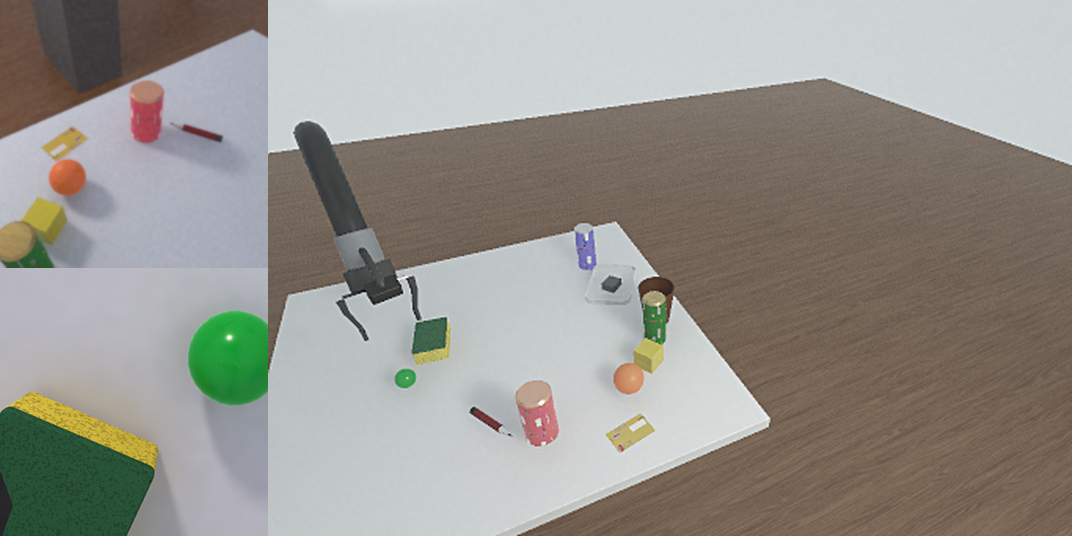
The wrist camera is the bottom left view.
What's the range from the camera to the ball at <234, 358>? Roughly is fine.
21 centimeters.
Which sits in front relative to the camera, the spot at pixel <163, 523> or the spot at pixel <267, 334>?
The spot at pixel <267, 334>.
Distance of the sponge at <67, 482> from the lens? Roughly is fine.
23 centimeters.
Looking at this photo, what's the depth of the spot at pixel <207, 491>? Roughly is fine.
27 centimeters.
